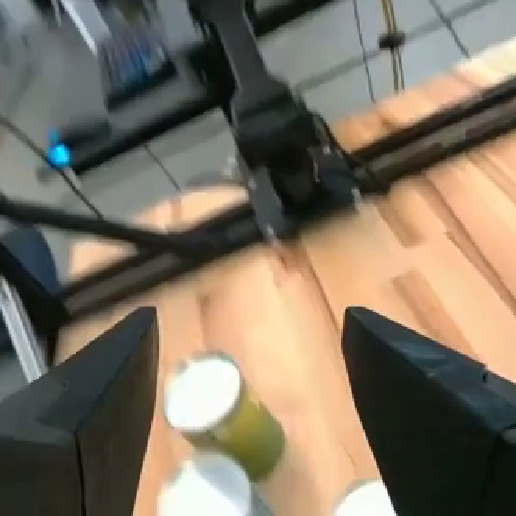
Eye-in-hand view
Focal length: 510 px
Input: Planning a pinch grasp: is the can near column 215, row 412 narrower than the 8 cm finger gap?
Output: Yes.
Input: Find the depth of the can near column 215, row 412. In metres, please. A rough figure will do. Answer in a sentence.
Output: From the lens, the can near column 215, row 412 is about 0.36 m away.
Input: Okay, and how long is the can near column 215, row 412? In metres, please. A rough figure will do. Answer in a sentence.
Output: The longest visible dimension of the can near column 215, row 412 is 0.11 m.
